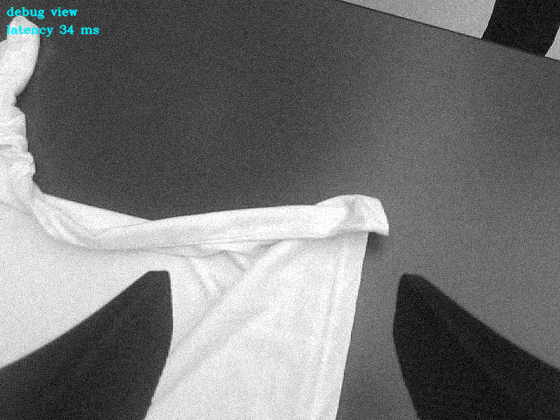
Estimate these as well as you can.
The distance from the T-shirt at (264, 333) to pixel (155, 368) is 9.3 in.
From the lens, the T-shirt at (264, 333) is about 13.2 in away.
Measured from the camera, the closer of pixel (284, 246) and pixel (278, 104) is pixel (284, 246).
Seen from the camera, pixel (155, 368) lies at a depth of 4.3 in.
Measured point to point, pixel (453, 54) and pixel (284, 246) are 9.7 in apart.
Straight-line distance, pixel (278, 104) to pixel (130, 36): 7.8 in.
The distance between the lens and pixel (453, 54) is 16.3 in.
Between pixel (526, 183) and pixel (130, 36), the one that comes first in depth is pixel (526, 183).
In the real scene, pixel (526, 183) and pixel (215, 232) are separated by 10.1 in, point to point.
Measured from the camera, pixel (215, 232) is 14.3 in away.
